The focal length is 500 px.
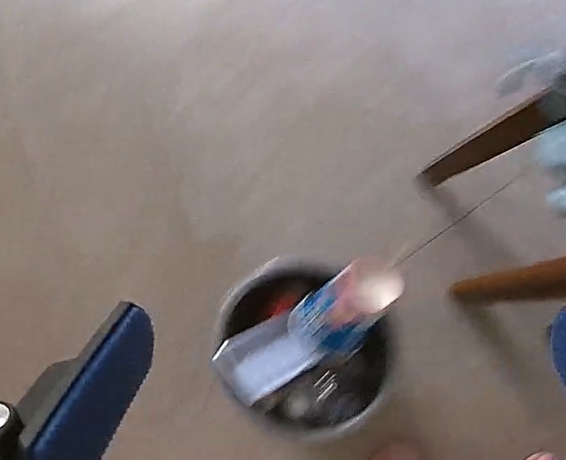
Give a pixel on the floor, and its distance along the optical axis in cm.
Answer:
(156, 126), 96.7 cm

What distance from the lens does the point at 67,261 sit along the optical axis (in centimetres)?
92.6

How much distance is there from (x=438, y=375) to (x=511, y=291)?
0.266 meters

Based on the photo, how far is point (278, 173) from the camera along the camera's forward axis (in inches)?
36.71

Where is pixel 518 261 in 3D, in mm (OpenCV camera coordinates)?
(439, 66, 871)

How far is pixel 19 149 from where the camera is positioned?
98.1 cm

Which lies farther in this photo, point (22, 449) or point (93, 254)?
point (93, 254)

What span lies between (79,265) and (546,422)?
94.0cm

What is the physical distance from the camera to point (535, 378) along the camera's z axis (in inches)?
32.57

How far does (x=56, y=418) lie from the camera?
0.261 ft

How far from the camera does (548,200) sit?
2.914ft

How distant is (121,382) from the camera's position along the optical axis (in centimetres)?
10.3

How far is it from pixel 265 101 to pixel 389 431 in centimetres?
66.1

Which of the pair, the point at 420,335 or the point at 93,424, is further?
the point at 420,335

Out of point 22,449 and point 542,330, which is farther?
point 542,330

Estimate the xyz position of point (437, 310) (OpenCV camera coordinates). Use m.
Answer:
(0.274, 0.149, 0.865)

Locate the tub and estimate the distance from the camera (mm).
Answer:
(343,309), 566 mm

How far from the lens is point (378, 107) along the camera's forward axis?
0.944 m

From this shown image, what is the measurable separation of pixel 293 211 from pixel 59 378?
2.734 feet

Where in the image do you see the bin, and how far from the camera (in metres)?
(306, 353), 0.619 metres
